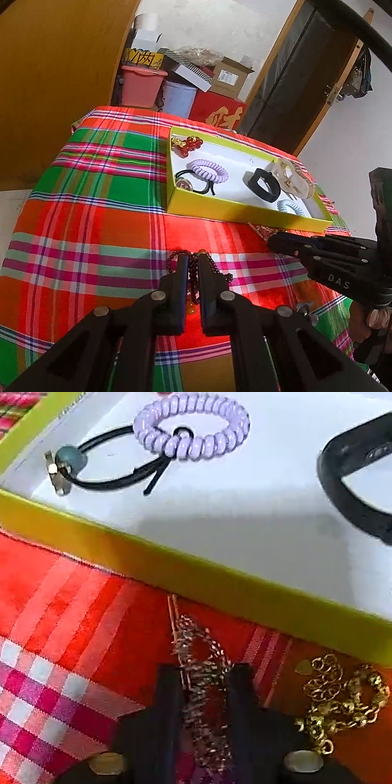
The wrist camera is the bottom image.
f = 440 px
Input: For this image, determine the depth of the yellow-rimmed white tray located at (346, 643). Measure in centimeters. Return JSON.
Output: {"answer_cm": 12.7}
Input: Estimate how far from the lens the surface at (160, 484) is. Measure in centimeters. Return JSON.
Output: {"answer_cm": 18.5}
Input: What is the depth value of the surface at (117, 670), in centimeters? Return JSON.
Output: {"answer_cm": 14.4}
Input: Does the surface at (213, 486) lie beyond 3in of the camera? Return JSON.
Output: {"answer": true}
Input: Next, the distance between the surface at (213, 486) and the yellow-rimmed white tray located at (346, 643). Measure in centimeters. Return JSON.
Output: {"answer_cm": 8.9}
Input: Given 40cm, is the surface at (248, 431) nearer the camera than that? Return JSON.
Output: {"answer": true}
